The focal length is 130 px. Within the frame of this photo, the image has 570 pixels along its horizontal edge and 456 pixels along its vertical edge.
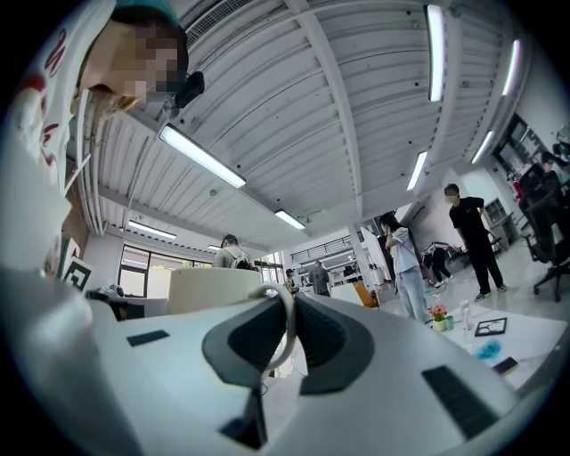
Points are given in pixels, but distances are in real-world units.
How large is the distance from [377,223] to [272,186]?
795.7 cm

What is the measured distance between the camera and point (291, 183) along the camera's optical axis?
258.5 centimetres

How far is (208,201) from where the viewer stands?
258.4 cm

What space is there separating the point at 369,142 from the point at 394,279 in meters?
5.61

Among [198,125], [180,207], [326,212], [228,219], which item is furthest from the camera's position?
[326,212]

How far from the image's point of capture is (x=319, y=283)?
3219 mm

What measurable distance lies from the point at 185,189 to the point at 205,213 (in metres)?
0.85

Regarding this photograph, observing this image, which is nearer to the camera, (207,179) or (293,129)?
(293,129)

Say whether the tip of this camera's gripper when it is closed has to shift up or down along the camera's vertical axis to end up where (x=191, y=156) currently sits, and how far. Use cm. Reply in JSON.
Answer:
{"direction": "up", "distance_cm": 88.8}

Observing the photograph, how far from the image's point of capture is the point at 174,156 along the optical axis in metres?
1.52

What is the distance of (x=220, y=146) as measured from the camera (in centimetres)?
163.0

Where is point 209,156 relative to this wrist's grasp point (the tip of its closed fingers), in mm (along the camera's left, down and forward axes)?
(929, -895, 1241)

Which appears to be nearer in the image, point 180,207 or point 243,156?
point 243,156

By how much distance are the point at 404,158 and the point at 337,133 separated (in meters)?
1.90

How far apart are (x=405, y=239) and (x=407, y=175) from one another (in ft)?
9.27

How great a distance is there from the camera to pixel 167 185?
1927mm

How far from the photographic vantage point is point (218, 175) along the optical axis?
1.62 metres

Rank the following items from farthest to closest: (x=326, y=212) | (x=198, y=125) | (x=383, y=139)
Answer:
(x=326, y=212)
(x=383, y=139)
(x=198, y=125)

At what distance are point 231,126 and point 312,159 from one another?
1.37 meters

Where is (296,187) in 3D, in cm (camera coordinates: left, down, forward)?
(-15.1, -83.4, 273.2)

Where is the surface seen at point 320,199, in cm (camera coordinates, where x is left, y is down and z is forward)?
(-78.1, -68.7, 326.9)

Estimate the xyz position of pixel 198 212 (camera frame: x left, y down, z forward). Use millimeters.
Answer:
(2131, -353, 2800)

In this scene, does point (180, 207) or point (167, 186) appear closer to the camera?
point (167, 186)

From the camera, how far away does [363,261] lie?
11.930 feet

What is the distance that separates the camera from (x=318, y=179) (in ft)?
8.59

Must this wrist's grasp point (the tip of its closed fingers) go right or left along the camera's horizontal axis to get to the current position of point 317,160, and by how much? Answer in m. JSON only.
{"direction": "right", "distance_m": 0.508}

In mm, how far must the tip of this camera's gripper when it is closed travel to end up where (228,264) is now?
1533
